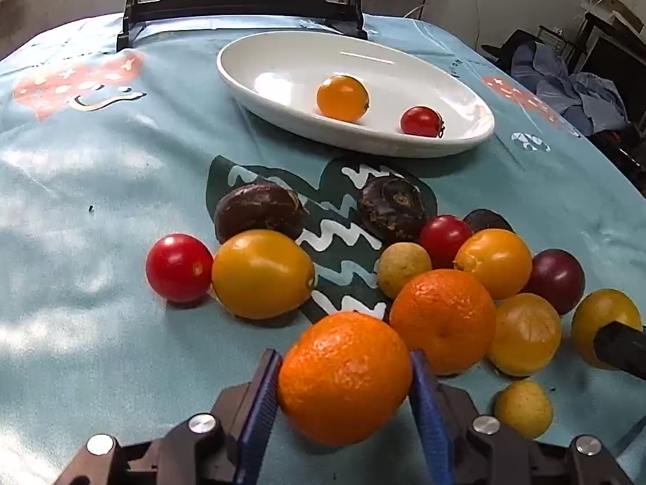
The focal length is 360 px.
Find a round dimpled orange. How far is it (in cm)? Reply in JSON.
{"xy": [343, 376], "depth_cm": 9.5}
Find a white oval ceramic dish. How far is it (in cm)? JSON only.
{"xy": [280, 56], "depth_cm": 32.0}
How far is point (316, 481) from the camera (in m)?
0.110
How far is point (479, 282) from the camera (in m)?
0.149
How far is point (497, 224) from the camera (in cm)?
19.6
